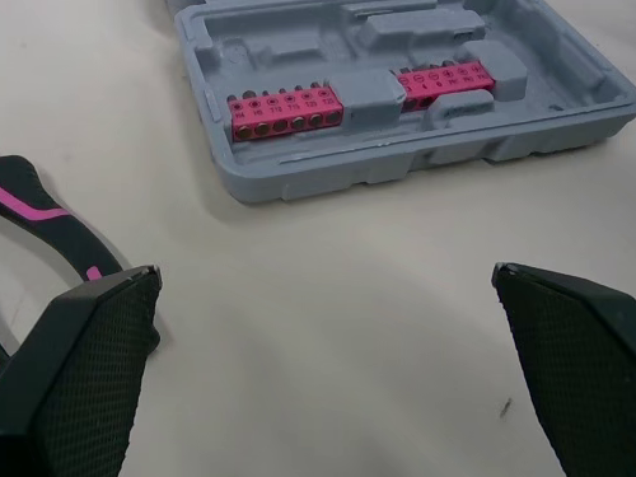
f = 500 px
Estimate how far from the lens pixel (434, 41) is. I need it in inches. 10.3 inches
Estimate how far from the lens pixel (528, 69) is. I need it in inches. 10.2 inches
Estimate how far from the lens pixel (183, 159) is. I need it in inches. 8.4 inches
